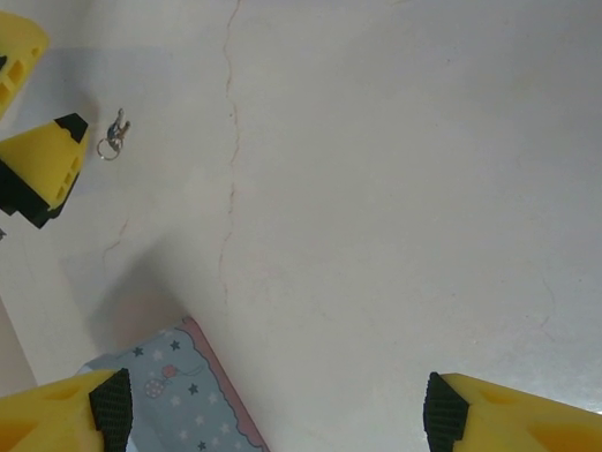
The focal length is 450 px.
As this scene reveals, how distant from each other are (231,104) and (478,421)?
19.1cm

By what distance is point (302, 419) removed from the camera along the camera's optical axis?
0.860 feet

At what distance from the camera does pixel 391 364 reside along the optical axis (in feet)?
0.684

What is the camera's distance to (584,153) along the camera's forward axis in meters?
0.140

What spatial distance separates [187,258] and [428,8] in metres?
0.204

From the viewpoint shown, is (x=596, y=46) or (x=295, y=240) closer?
(x=596, y=46)

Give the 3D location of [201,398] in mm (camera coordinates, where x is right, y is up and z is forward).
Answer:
(-64, -110, 283)

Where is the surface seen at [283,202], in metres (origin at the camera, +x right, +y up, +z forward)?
(-0.009, 0.012, 0.223)

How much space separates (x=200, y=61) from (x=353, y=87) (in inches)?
3.73

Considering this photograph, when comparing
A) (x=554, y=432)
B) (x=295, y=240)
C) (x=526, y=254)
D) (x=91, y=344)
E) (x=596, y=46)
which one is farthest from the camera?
(x=91, y=344)

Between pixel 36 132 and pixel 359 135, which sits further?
pixel 36 132

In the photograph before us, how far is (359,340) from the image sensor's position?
217 mm

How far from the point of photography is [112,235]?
353mm

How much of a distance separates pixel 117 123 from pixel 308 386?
212 millimetres

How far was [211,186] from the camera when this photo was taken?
255 mm

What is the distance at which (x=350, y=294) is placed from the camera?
0.699 ft

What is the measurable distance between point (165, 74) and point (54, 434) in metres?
0.228

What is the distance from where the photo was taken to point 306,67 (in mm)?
193

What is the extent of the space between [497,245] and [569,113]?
4.8 centimetres

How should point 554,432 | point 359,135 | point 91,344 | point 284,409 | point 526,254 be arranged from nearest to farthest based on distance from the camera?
point 554,432 < point 526,254 < point 359,135 < point 284,409 < point 91,344

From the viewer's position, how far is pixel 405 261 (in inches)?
7.44

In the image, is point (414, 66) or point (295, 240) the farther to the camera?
point (295, 240)

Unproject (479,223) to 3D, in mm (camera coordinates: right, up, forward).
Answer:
(63, 1, 165)
